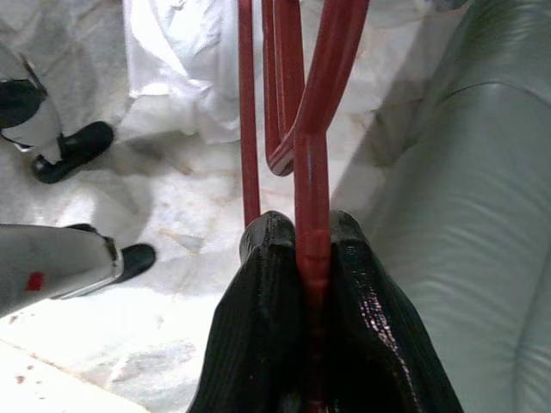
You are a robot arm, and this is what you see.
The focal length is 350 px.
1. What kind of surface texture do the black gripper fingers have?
Fine ridges
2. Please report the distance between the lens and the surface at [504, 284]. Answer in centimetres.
about 47 cm
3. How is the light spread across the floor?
Uneven, with bright patches and shadows
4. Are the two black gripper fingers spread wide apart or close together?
Close together
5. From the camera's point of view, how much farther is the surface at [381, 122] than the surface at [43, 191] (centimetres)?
about 18 cm
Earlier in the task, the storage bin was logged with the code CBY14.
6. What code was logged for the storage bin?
CBY14
